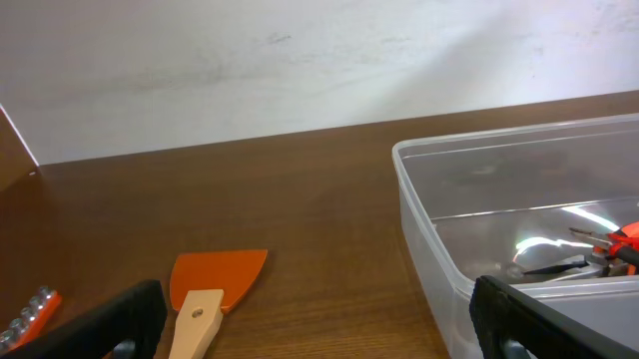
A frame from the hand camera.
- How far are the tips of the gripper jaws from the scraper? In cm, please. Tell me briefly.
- My estimate: 24.8 cm.
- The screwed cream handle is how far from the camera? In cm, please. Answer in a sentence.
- I'd estimate 26.8 cm.
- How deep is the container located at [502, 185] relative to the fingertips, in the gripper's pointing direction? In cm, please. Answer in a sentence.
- It's 23.8 cm.
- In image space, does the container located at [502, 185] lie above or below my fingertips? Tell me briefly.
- The container located at [502, 185] appears above the fingertips in the picture.
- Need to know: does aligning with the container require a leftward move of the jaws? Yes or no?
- No.
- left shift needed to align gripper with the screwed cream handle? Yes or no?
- Yes.
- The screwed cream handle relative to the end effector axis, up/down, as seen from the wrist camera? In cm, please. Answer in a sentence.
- Nudge it 15.2 cm down.
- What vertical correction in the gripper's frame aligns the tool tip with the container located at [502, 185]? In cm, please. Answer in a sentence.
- Shift 8.5 cm down.
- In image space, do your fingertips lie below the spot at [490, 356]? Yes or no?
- No.
